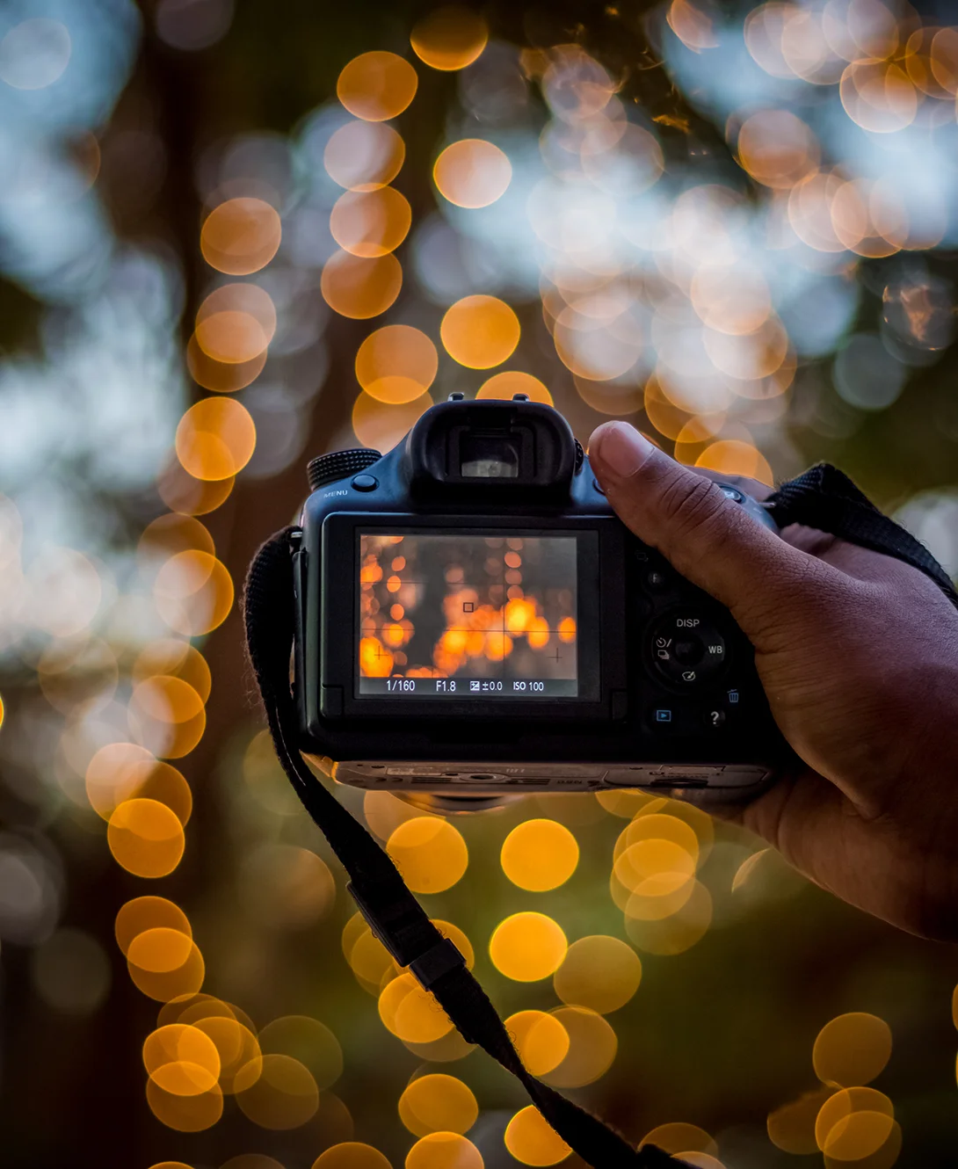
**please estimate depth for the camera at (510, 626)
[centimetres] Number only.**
39.4

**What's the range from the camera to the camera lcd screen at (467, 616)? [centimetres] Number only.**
39.2

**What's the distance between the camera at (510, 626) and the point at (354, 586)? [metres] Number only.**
0.041

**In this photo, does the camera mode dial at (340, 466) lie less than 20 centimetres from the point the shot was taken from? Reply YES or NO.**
NO

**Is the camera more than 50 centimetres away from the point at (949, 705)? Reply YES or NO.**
NO

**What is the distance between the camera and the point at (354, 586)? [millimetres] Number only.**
391

